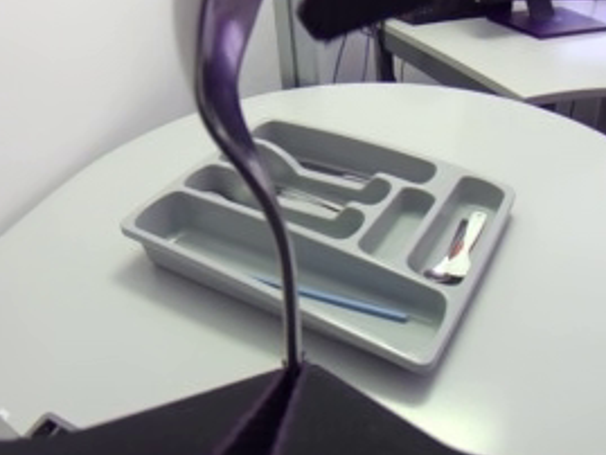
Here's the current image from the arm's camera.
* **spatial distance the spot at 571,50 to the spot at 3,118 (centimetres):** 119.3
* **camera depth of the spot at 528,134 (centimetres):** 73.5
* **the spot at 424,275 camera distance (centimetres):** 50.1
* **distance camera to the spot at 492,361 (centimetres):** 41.6
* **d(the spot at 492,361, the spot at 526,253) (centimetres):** 15.9
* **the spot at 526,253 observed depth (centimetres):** 52.2
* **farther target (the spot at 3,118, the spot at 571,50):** spot at 571,50
